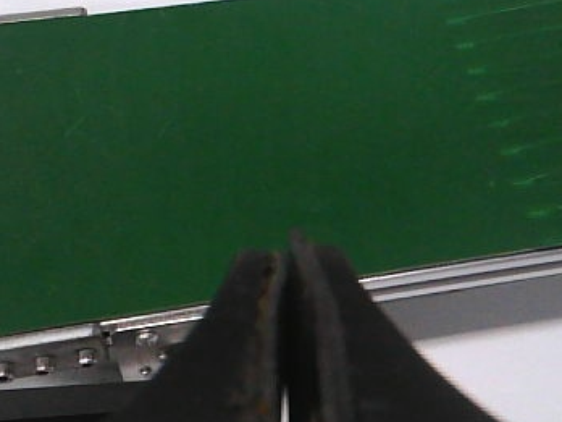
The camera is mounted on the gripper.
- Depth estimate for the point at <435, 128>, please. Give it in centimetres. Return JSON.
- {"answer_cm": 33.1}
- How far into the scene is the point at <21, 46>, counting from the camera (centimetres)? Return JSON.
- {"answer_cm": 34.7}
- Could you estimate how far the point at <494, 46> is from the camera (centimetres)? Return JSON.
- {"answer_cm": 35.3}
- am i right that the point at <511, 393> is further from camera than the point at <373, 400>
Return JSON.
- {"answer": true}
